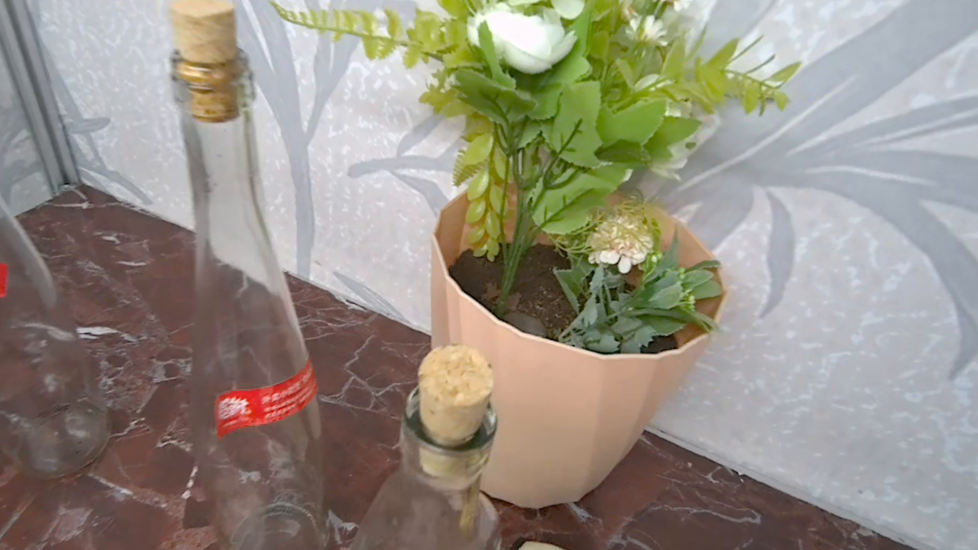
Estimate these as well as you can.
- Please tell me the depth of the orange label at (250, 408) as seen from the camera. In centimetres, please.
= 27.4
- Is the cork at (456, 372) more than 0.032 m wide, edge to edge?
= no
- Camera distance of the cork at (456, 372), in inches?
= 6.6
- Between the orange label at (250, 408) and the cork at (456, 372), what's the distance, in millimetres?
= 142
